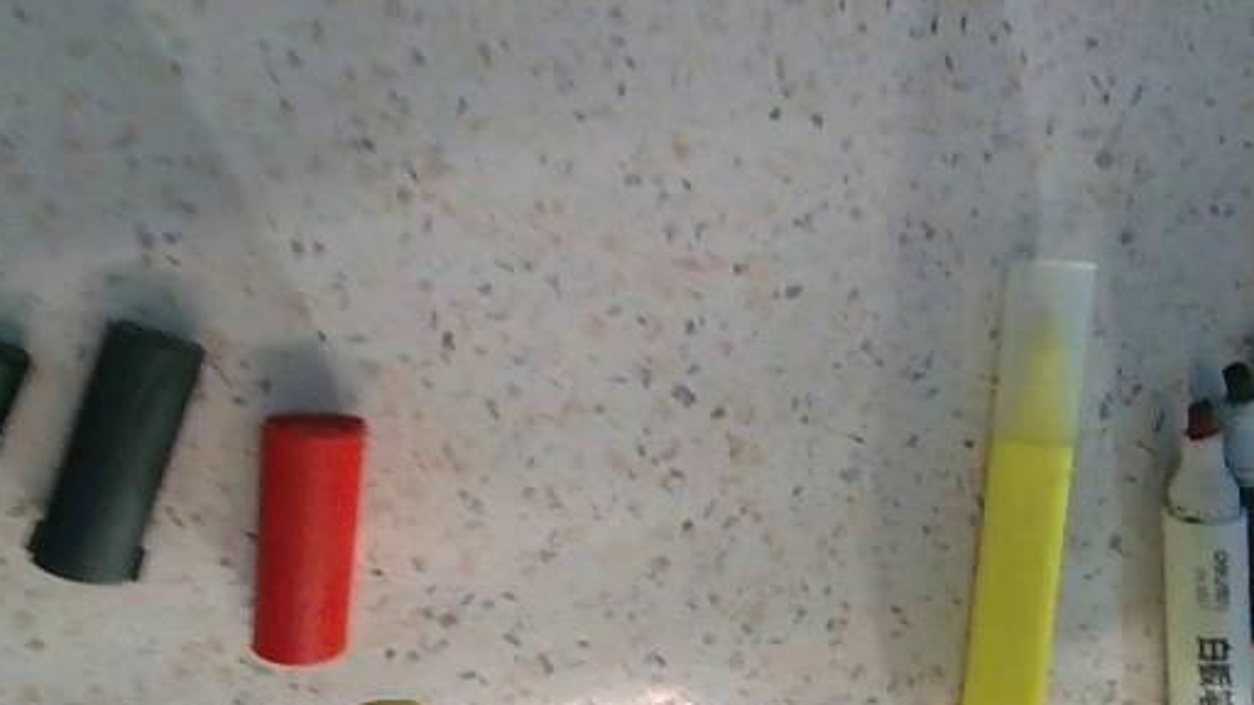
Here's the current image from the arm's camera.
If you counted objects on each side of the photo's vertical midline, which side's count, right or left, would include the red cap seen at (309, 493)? left
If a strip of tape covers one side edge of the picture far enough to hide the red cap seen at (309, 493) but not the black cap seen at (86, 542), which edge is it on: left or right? right
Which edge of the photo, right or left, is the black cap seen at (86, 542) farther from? right
